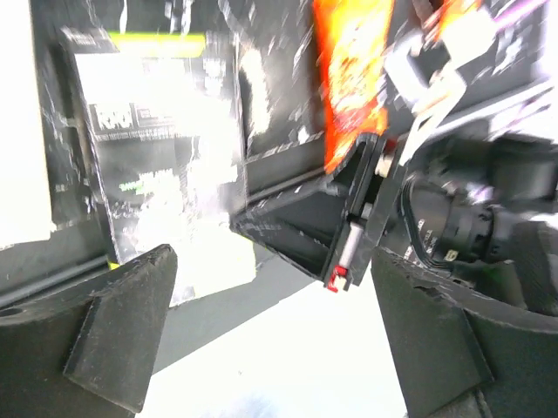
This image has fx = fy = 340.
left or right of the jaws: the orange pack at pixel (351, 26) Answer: Right
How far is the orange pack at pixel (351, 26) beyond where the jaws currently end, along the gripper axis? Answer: Roughly 23.4 cm
